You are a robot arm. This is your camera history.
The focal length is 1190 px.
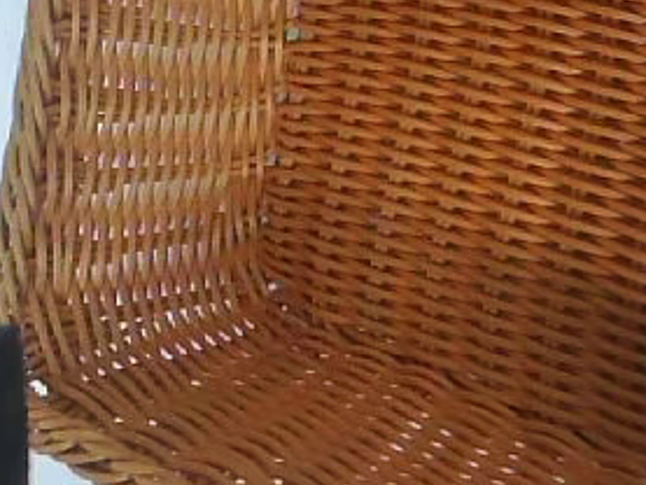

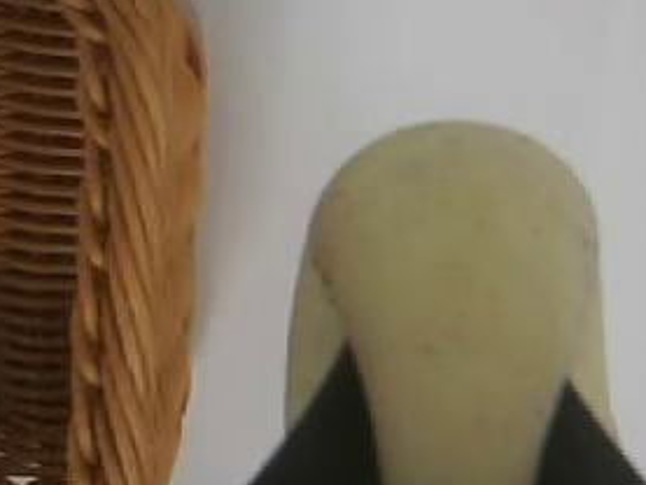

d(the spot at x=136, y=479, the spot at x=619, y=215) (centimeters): 13.2
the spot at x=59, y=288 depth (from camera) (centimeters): 32.2
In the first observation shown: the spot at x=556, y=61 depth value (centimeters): 31.9
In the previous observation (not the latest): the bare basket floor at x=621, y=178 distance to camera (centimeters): 30.8
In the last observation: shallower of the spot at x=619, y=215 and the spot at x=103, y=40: spot at x=103, y=40
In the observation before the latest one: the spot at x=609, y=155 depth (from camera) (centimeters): 30.9
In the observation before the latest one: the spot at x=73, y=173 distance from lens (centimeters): 36.2
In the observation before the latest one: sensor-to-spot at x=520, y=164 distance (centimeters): 32.9
